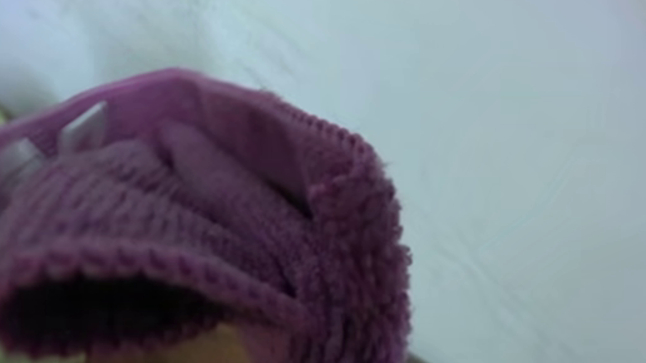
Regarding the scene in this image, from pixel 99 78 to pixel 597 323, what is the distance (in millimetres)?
541

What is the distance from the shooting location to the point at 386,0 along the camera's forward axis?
24.4 centimetres

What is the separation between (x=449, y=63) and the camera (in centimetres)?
26.3

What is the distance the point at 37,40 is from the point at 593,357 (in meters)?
0.652

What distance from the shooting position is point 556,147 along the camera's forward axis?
29.4 cm

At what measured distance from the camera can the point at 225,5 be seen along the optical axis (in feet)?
0.847

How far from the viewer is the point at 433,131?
0.976 feet

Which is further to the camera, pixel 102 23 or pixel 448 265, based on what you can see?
pixel 448 265

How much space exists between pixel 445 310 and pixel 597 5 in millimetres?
337

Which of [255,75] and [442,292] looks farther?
[442,292]

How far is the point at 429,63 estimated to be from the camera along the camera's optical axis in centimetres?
26.5

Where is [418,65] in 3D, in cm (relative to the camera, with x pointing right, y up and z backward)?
(6.3, 7.5, -26.7)

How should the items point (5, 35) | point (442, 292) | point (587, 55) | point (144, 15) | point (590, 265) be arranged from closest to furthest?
point (587, 55)
point (144, 15)
point (5, 35)
point (590, 265)
point (442, 292)

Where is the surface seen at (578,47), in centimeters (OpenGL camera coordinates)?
(16.0, 8.4, -24.8)

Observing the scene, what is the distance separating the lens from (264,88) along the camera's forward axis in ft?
0.965

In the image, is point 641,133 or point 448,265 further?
point 448,265

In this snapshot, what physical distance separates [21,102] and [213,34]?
0.586 feet

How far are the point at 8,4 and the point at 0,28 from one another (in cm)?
2.1

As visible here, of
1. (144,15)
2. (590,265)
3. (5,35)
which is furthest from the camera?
(590,265)

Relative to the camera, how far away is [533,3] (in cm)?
23.5

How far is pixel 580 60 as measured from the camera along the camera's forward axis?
0.253 metres

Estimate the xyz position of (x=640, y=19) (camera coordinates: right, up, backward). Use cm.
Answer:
(19.0, 9.7, -23.5)

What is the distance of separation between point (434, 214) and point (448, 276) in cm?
9.6
